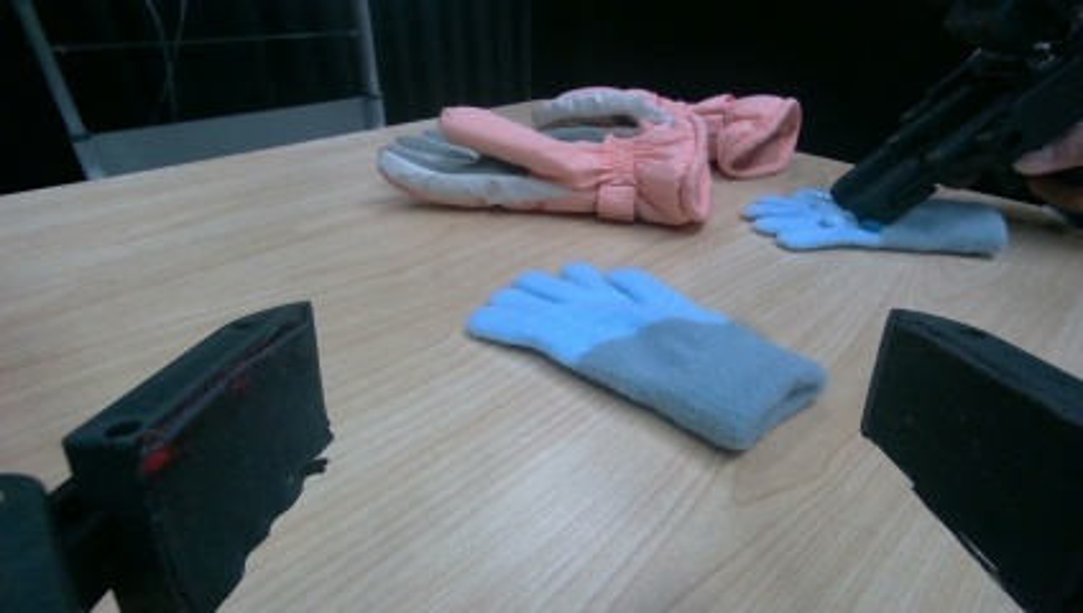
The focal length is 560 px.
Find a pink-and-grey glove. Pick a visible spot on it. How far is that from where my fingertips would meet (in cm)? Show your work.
Where the fingertips would meet: at (588, 343), depth ≈ 11.4 cm
Pink-and-grey glove: at (486, 162), depth ≈ 34.7 cm
Ahead = object depth - fingertip depth = 34.7 - 11.4 = 23.3 cm
Right of the fingertips ≈ -4.4 cm
Down from the fingertips ≈ -9.8 cm
Straight-line distance = √(ahead² + right² + down²) = √(23.3² + (-4.4)² + (-9.8)²) = 25.7 cm
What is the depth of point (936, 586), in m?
0.14
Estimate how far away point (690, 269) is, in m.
0.29
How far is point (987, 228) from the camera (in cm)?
30.2
